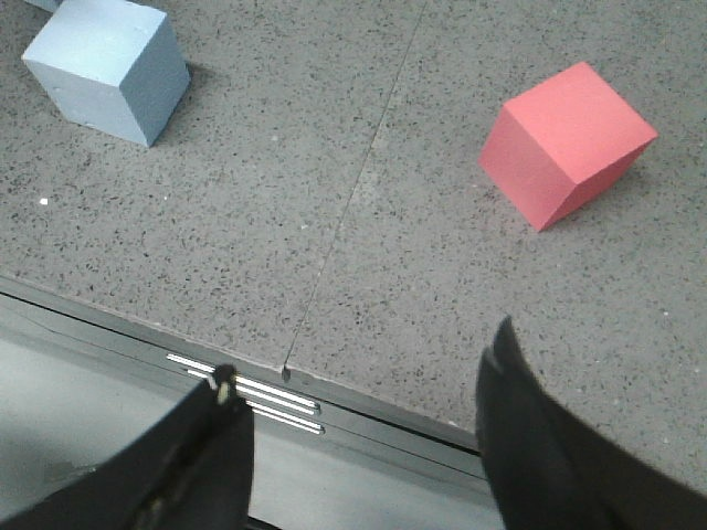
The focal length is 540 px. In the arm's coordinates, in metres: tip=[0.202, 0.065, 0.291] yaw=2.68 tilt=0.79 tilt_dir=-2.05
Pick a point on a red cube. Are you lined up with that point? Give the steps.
Red cube: at (563, 140)
Spot straight below the gripper: (358, 496)
Offset right in the image ≈ 0.113 m
Offset up in the image ≈ 0.158 m
Image right, in the arm's axes = (cos(yaw), sin(yaw)) = (cos(2.68), sin(2.68)) = (-0.895, 0.445)
Image up, in the arm's axes = (-sin(yaw), cos(yaw)) = (-0.445, -0.895)
Move = offset right · image right + offset up · image up = 0.113 · (-0.895, 0.445) + 0.158 · (-0.445, -0.895) = (-0.171, -0.091) m
Goal = tip + move = (0.202, 0.065) + (-0.171, -0.091) = (0.031, -0.026) m
Distance to move = √((-0.171)² + (-0.091)²) = 0.194 m
Lined up (within 0.02 m)? 0.194 ≥ 0.02, so no
